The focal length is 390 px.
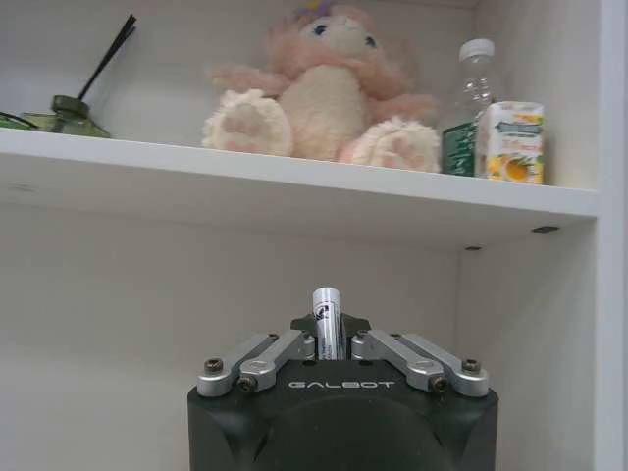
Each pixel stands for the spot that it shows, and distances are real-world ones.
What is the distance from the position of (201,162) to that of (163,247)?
0.276 meters

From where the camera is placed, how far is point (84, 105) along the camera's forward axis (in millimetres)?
488

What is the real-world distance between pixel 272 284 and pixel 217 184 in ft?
0.768

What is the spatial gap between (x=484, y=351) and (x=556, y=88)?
10.02 inches

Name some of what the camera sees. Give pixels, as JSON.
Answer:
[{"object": "pen", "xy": [327, 323]}]

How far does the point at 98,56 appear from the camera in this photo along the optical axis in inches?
20.58

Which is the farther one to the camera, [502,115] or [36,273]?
[36,273]

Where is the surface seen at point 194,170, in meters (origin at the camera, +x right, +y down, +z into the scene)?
(-0.076, -0.045, 0.254)

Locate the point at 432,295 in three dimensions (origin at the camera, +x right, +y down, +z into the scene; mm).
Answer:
(156, 73, 485)

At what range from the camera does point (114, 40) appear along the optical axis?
50.8 cm

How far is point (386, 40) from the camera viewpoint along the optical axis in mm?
461

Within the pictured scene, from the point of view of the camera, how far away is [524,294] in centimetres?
33.0

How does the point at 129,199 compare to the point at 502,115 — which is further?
the point at 129,199

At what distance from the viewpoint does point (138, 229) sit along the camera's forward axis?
50.0cm

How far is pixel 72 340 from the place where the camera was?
0.483 m

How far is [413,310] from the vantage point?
483 millimetres

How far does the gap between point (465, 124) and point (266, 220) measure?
8.49 inches

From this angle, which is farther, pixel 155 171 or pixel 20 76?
pixel 20 76
